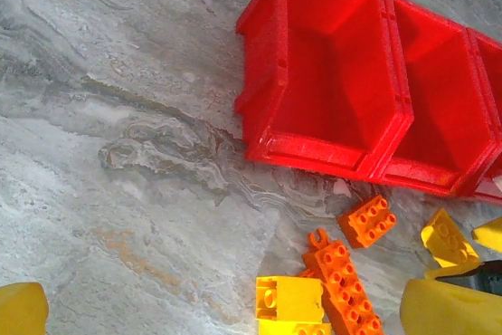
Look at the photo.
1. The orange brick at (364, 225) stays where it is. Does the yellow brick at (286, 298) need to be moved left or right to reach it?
right
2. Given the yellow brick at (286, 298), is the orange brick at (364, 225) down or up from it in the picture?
up
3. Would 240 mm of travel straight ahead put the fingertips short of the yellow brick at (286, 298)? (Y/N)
N
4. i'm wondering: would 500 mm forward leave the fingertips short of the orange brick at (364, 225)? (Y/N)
N
